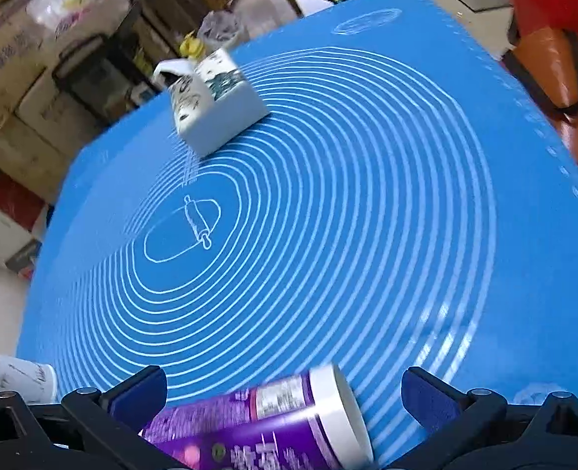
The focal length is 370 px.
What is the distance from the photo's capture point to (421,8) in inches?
15.20

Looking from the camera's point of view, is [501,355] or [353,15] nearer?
[501,355]

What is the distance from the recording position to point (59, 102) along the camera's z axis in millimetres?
785

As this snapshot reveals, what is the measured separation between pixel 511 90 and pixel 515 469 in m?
0.311

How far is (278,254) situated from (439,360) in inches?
5.58

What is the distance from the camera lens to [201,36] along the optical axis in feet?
4.940

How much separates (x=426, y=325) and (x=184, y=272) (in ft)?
0.693

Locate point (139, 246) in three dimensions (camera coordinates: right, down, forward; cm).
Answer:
(-15.8, 0.9, 37.4)

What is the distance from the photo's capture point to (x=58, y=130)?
0.783m

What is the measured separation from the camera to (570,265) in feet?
0.575

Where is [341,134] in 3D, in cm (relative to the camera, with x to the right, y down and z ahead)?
(4.6, -8.9, 31.9)

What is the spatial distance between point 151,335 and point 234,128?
0.224 m

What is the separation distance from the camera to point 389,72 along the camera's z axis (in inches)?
13.31

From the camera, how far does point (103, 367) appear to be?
31.0 cm

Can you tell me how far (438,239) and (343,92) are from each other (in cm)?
19.6

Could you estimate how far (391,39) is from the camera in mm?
371

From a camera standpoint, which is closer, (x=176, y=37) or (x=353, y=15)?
(x=353, y=15)

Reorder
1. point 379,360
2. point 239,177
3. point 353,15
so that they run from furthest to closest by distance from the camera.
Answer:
point 353,15
point 239,177
point 379,360

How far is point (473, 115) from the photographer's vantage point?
265 mm

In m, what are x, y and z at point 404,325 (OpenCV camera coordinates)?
(0.068, 0.052, 0.208)

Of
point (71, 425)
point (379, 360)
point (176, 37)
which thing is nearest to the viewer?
point (71, 425)

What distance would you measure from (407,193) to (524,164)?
9.1cm
